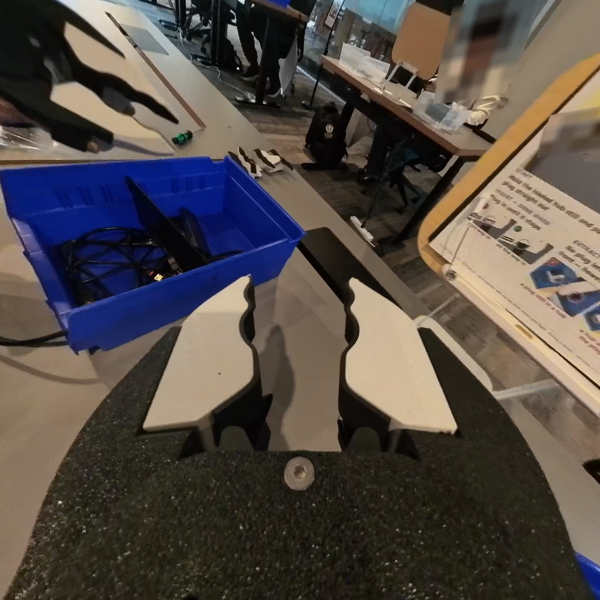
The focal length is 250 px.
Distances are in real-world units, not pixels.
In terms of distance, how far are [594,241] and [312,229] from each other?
1.364 feet

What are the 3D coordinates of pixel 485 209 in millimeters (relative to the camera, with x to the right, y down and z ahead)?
(209, -101, 283)

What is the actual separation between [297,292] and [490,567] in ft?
1.315

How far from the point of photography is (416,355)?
8.0 cm

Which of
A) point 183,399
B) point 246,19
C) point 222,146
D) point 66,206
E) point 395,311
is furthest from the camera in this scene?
point 246,19

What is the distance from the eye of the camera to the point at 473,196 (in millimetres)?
291

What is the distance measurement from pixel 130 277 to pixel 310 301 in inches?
10.60

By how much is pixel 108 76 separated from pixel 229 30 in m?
4.761

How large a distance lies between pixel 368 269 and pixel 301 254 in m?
0.149

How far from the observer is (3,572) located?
0.184 meters

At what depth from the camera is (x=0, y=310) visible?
0.281 m

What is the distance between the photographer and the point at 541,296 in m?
0.264

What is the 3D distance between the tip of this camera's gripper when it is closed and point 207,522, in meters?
0.112

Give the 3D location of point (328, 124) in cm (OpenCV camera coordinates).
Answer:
(25.2, -156.4, 224.0)

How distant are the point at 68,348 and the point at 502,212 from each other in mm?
501

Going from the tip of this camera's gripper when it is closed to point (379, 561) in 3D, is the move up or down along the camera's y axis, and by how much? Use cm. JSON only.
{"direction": "down", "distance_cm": 5.0}

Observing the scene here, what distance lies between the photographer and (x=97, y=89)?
235 mm

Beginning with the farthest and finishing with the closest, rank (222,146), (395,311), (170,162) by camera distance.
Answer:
(222,146) > (170,162) > (395,311)

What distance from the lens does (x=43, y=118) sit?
0.626ft

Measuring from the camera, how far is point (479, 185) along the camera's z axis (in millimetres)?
284

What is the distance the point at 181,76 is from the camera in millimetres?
836

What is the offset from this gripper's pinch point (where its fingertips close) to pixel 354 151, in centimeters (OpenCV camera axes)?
(63.2, -171.9, 279.2)

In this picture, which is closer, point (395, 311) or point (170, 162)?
point (395, 311)

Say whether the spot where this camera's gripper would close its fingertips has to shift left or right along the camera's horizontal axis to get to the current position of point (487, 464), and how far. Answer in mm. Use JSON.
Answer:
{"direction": "right", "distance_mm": 40}

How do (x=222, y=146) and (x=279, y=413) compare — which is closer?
(x=279, y=413)

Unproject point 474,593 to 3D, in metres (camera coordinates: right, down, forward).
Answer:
(0.025, 0.042, 0.036)
